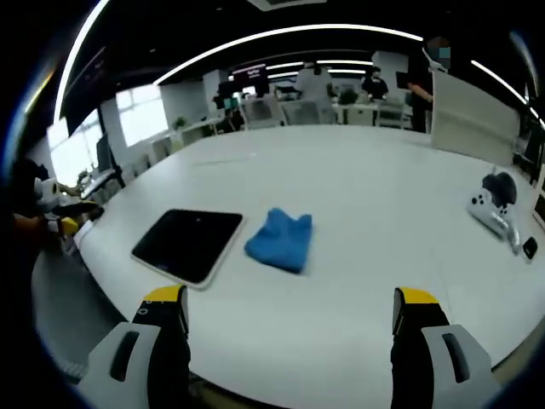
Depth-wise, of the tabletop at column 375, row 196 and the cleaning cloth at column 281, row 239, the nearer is the cleaning cloth.
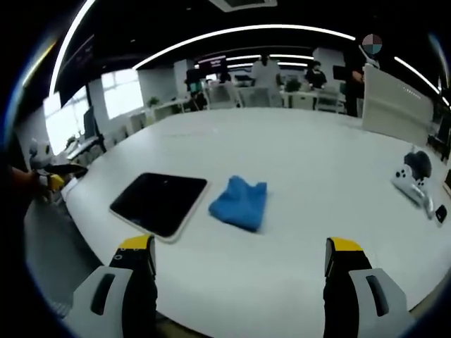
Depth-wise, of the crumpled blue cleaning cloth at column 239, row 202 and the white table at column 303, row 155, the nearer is the crumpled blue cleaning cloth.
